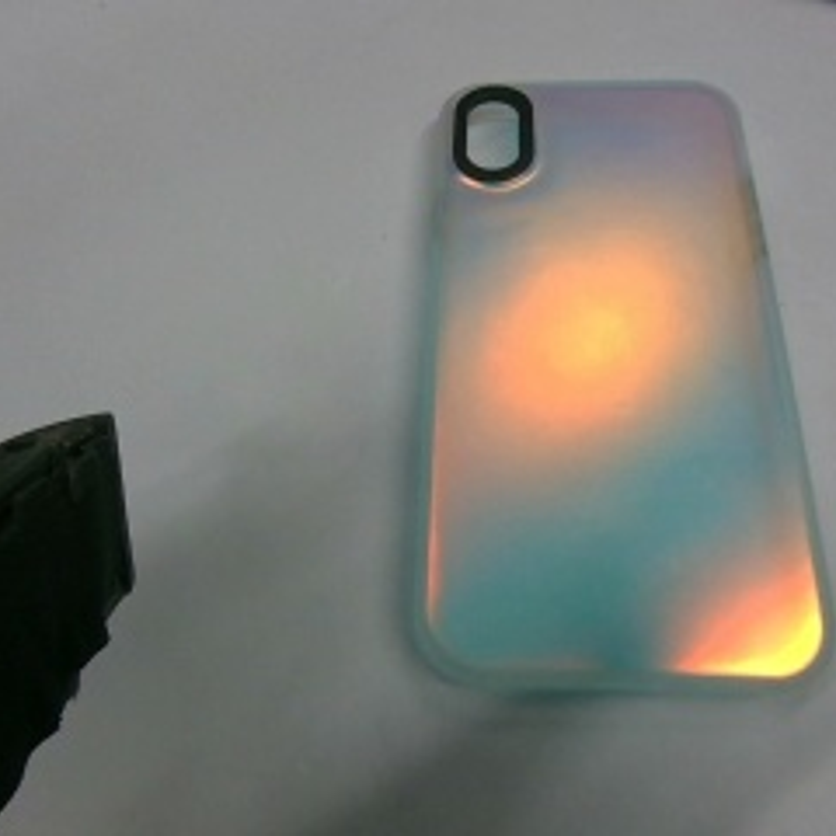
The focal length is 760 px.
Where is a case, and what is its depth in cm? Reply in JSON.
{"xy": [614, 573], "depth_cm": 14.7}
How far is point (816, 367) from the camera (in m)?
0.165
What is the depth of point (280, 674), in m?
0.141
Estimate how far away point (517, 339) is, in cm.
17.1
